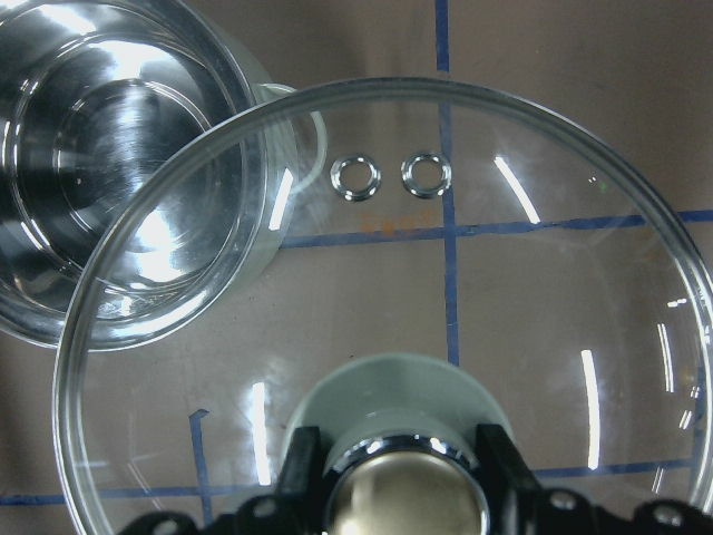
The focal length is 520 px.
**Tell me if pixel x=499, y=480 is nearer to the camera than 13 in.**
Yes.

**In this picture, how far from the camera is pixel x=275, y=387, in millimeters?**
Around 480 mm.

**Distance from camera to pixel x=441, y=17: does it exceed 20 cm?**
Yes.

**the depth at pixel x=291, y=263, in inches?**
Around 18.1 in.

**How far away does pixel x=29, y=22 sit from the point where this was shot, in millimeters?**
Around 333 mm.

